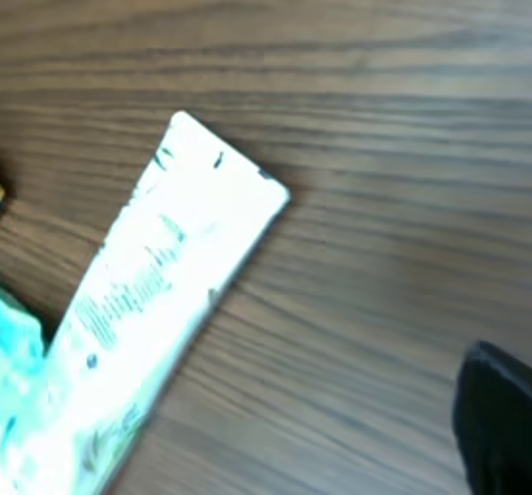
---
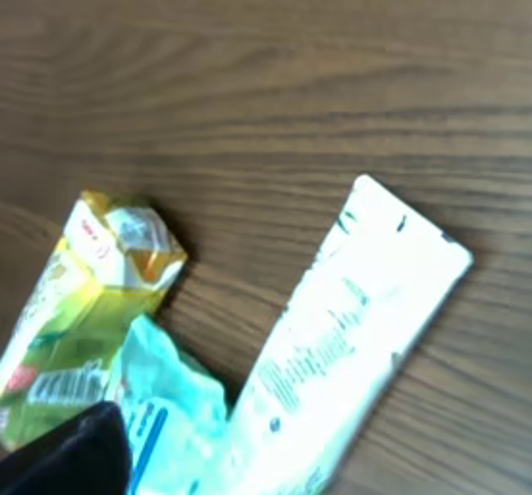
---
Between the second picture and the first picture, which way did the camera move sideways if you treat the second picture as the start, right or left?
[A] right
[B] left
[A]
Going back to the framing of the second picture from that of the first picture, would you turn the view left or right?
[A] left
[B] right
[A]
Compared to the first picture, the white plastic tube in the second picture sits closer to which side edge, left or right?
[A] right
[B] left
[A]
